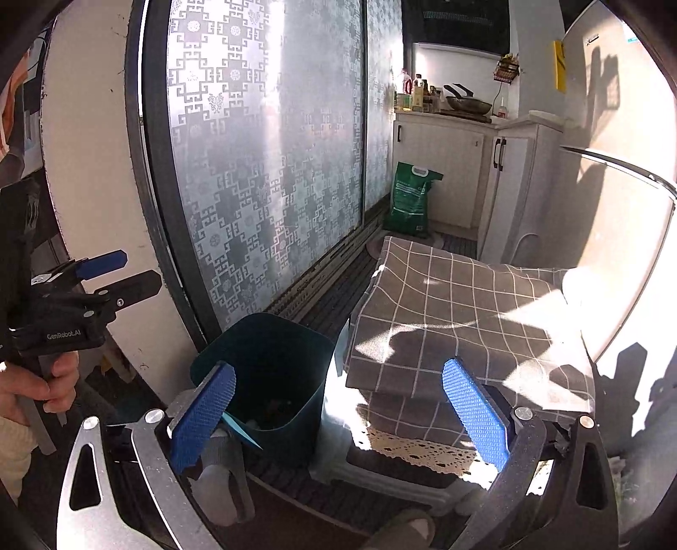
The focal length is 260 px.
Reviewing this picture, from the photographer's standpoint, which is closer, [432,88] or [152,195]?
[152,195]

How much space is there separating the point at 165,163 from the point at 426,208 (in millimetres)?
1361

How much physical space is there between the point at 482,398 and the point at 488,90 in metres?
2.027

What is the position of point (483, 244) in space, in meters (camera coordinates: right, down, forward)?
(0.662, -0.185, 1.037)

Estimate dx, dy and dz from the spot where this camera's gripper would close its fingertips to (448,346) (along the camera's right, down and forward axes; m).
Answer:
(0.100, 0.020, 0.089)

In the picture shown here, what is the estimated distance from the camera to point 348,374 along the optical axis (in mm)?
231

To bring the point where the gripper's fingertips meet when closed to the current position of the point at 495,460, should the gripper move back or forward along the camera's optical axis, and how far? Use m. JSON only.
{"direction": "back", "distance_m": 0.075}

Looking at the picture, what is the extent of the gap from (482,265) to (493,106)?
1.717 metres

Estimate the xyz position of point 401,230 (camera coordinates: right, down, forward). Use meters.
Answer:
(0.374, -0.321, 1.471)

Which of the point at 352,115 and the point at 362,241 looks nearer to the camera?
the point at 352,115

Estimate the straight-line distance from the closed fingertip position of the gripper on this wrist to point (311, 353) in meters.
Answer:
0.392

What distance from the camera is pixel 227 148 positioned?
452 millimetres

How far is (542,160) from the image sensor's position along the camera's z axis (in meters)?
0.422

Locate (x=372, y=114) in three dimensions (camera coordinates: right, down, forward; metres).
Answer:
(0.171, -0.832, 1.065)

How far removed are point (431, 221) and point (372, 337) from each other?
4.792 feet

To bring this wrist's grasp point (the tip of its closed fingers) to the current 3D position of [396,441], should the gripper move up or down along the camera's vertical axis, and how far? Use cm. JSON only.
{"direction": "down", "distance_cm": 12.9}

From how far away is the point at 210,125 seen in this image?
15.47 inches

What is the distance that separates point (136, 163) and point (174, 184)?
0.100 metres

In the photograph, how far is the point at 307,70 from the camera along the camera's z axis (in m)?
0.562

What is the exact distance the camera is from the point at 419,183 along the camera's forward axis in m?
1.360

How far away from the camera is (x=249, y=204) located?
0.573 metres

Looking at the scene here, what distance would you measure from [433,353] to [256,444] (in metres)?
0.362

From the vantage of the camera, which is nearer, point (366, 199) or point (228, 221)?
point (228, 221)

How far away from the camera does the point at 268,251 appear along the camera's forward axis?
68.6 centimetres

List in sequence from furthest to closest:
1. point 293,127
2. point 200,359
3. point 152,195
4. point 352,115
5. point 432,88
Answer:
point 432,88 → point 352,115 → point 293,127 → point 200,359 → point 152,195

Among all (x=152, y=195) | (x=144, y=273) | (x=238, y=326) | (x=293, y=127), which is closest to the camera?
(x=144, y=273)

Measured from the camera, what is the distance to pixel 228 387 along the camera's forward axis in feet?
0.322
